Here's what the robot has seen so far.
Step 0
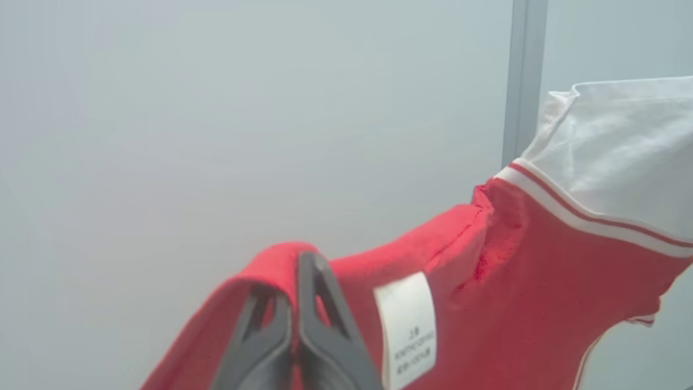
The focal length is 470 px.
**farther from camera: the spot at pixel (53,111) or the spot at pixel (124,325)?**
The spot at pixel (124,325) is further.

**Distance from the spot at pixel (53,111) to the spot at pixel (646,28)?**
Roughly 76.7 cm in a straight line.

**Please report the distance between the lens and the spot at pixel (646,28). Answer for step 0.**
The camera is 71.6 cm from the spot at pixel (646,28).

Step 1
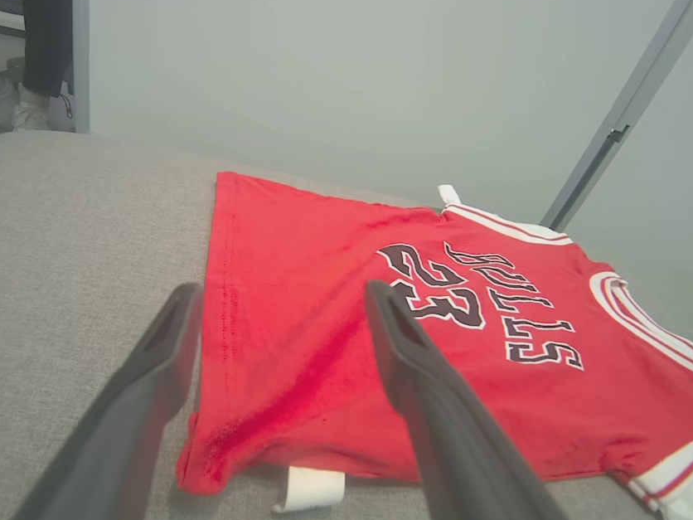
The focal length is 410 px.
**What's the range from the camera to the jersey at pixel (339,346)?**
Looks like 24.7 cm.

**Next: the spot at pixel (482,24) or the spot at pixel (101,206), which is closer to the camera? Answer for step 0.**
The spot at pixel (101,206) is closest.

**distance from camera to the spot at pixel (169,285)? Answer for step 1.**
Approximately 25.4 cm.

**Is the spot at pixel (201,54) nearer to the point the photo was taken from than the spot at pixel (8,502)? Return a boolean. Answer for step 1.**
False

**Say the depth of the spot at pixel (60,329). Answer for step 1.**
20.3 cm or so.

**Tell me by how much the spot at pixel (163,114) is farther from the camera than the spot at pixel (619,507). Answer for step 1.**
Around 50.9 cm, I think.

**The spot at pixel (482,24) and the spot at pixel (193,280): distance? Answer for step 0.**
The distance is about 43.3 cm.

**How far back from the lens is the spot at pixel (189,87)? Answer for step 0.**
About 42.8 cm.

